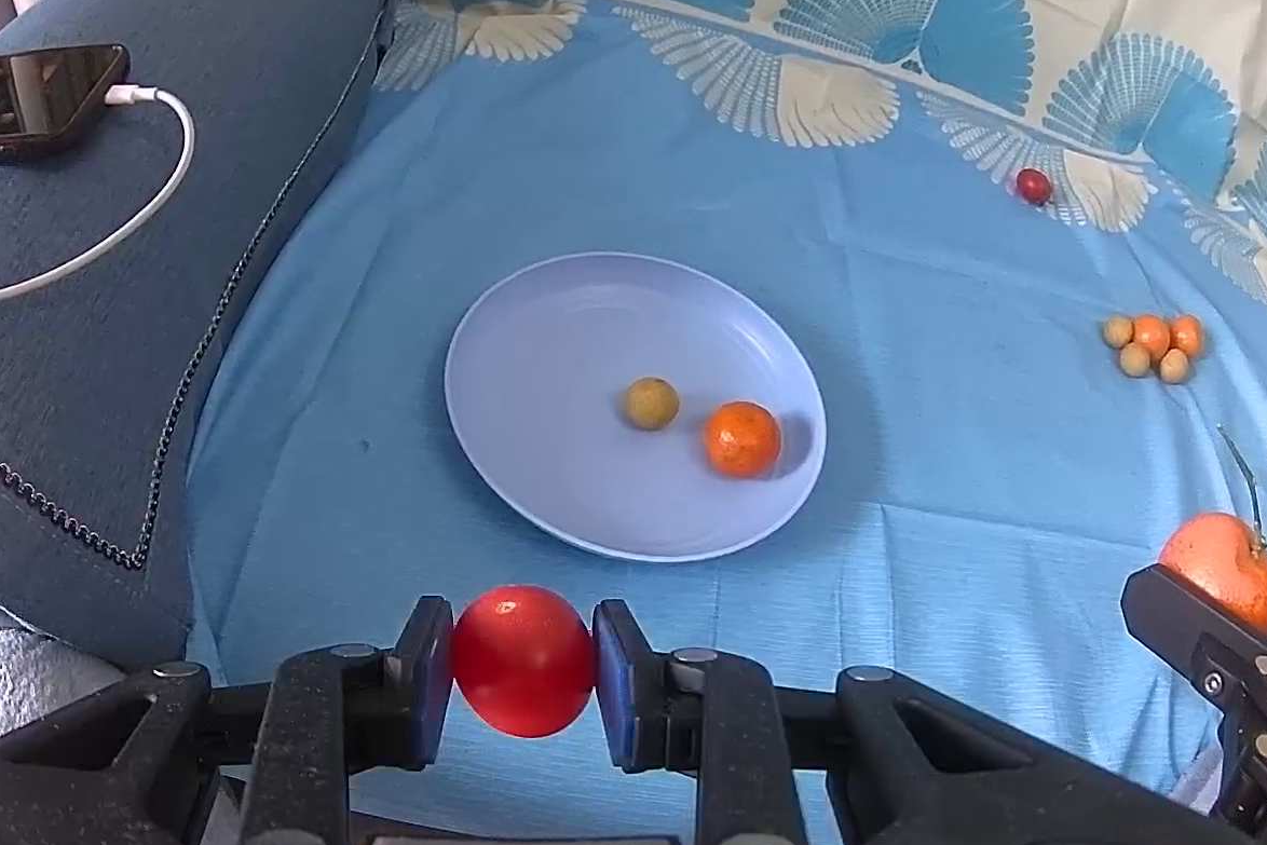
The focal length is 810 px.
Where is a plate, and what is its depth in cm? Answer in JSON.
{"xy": [550, 394], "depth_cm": 42.0}
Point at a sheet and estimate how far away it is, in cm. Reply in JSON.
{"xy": [928, 372], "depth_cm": 46.8}
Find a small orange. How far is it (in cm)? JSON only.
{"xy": [741, 439], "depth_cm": 38.8}
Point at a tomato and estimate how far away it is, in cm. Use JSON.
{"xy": [523, 675], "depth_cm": 12.7}
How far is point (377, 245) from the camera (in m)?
0.486
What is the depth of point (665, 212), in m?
0.529
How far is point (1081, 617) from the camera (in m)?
0.367
